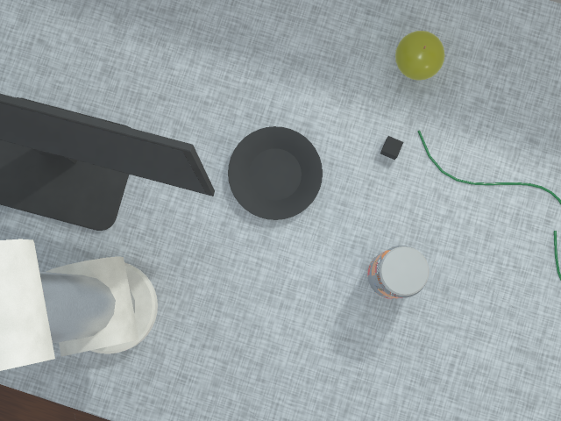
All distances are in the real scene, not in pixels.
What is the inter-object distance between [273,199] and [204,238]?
0.123 metres

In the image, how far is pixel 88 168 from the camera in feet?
4.166

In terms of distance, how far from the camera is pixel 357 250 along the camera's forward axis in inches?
49.98

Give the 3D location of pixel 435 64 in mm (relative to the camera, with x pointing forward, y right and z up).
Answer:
(1245, 235, 222)

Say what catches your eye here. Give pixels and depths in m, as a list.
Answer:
- block [392, 147]: 1.263 m
- plate [275, 173]: 1.278 m

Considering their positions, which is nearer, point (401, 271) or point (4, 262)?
point (4, 262)

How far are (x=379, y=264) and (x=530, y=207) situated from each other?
11.56 inches

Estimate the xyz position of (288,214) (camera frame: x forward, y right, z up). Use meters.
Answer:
(1.259, 0.013, -0.006)

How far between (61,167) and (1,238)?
14.4cm

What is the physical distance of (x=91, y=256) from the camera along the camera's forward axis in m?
1.263

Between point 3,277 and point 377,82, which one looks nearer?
point 3,277

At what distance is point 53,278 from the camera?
890 mm

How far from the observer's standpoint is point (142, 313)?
1219 mm

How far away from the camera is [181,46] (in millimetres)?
1305

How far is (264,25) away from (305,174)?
25.0 centimetres

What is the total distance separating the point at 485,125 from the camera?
129.5 cm

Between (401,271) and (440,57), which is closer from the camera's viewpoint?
(401,271)

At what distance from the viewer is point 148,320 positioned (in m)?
1.218
